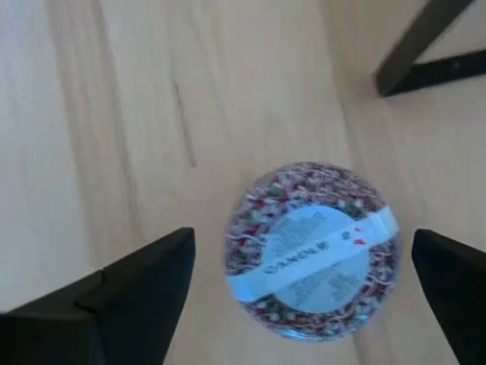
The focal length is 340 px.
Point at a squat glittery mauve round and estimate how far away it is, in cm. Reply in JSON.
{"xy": [311, 201], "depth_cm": 10.8}
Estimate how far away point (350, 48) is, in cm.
14.3
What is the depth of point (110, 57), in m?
0.145
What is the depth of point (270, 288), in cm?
10.8
